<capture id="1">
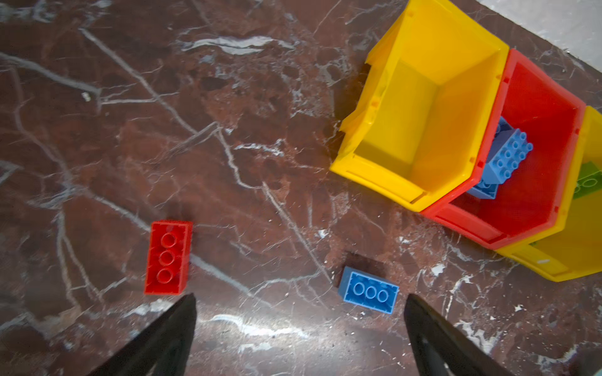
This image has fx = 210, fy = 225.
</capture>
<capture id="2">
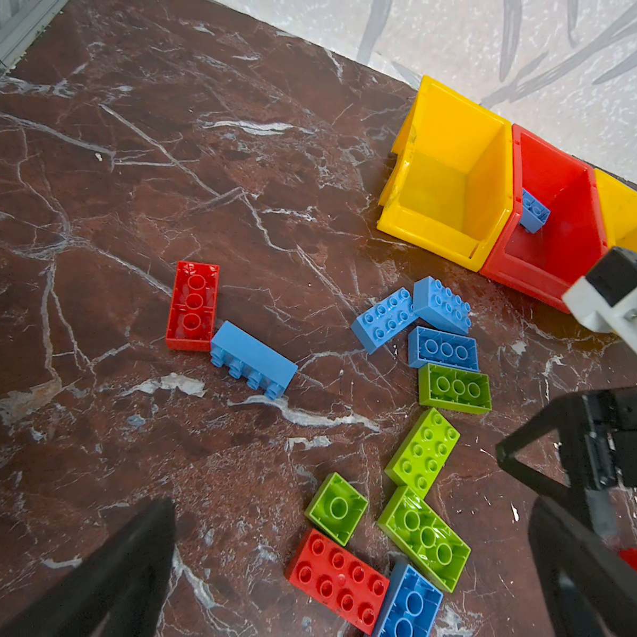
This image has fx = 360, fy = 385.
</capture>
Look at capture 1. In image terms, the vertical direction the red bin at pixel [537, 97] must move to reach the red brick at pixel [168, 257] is down.
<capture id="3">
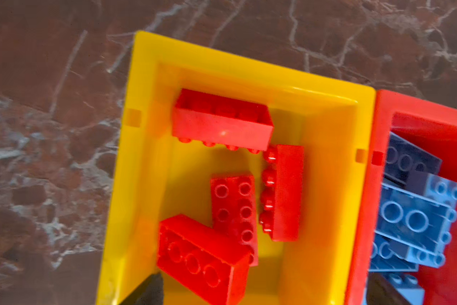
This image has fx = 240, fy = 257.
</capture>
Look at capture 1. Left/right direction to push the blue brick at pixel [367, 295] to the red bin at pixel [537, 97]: right.
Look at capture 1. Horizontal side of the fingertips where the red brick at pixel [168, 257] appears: left
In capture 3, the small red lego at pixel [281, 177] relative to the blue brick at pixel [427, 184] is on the left.
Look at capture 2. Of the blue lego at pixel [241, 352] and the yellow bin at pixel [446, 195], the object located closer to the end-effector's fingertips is the blue lego.
